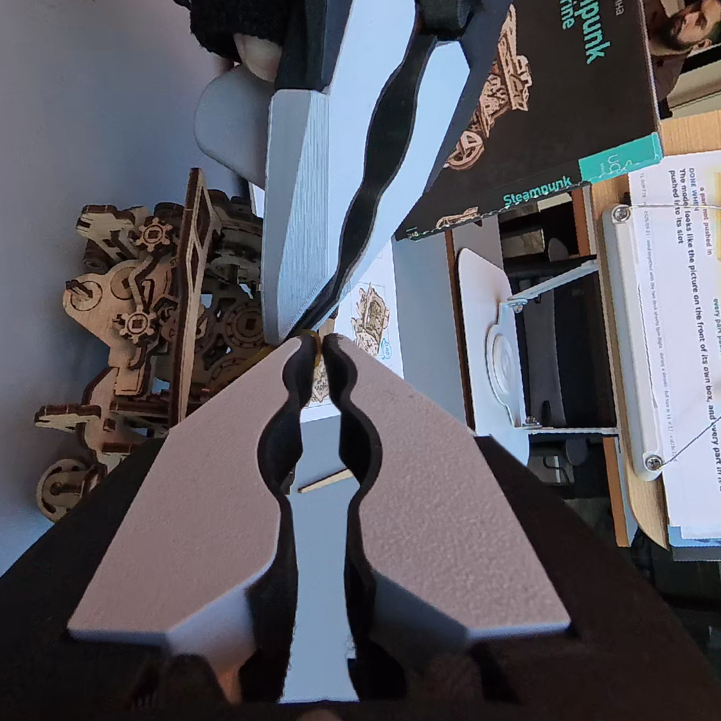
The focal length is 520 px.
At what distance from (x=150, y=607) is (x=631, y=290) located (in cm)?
42.4

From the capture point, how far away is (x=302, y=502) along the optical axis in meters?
0.27

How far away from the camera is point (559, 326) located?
1.43m

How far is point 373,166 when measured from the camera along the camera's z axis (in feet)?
0.51

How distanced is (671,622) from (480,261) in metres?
0.51

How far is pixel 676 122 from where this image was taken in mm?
435

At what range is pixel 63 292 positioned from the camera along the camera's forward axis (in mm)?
166

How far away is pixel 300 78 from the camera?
0.391 feet

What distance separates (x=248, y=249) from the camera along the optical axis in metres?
0.16

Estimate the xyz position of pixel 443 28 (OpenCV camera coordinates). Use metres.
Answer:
(0.024, -0.097, 0.159)

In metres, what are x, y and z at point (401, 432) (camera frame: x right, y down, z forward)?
(0.007, 0.014, 0.097)

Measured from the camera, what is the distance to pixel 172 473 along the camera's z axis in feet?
0.28

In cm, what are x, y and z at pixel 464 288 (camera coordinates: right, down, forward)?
(9.5, -6.6, 49.9)

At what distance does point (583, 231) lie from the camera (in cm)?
163.0
